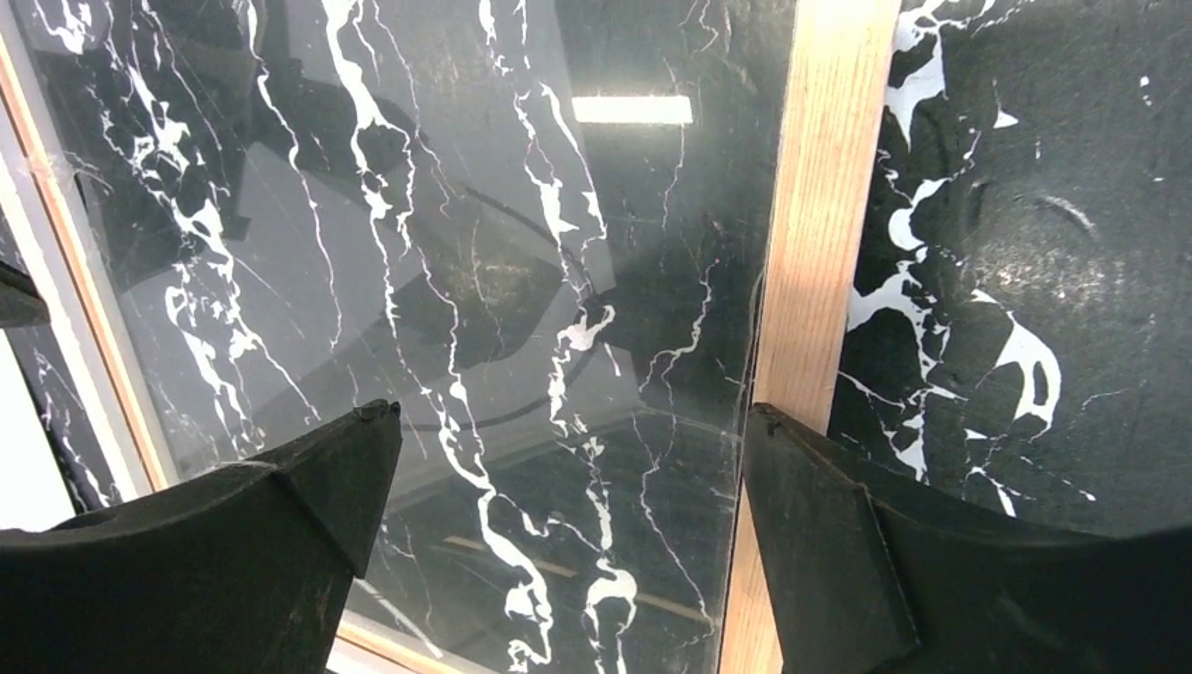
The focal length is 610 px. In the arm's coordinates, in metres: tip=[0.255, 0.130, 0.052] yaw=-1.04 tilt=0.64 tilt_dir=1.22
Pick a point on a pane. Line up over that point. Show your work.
Pane: pixel (428, 195)
Where the gripper would land: (626, 354)
Error right in the picture ≈ -0.067 m
Error up in the picture ≈ 0.043 m
Picture right, in the arm's axes = (cos(yaw), sin(yaw)) = (cos(-1.04), sin(-1.04)) = (0.506, -0.862)
Picture up, in the arm's axes = (-sin(yaw), cos(yaw)) = (0.862, 0.506)
Move = error right × picture right + error up × picture up = -0.067 × (0.506, -0.862) + 0.043 × (0.862, 0.506) = (0.003, 0.080) m
Target = tip + move = (0.255, 0.130) + (0.003, 0.080) = (0.258, 0.210) m
Length of the move = √(0.003² + 0.080²) = 0.080 m
Lined up before the move (within 0.02 m)? 0.080 ≥ 0.02, so no
